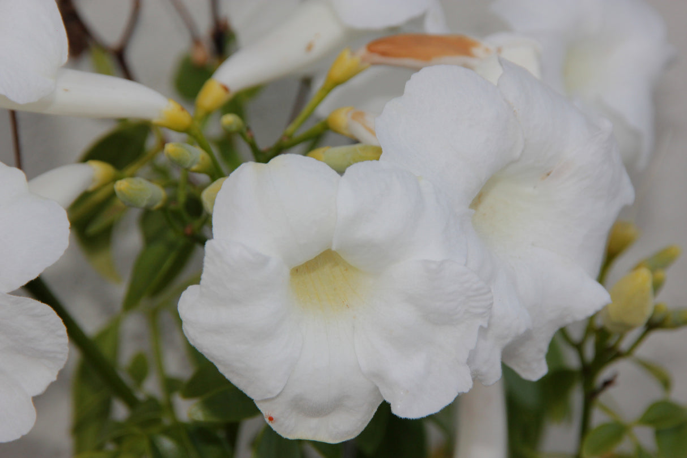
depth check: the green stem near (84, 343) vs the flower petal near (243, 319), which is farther The green stem, I'd say.
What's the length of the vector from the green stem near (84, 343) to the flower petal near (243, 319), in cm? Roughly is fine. Close to 6 centimeters.
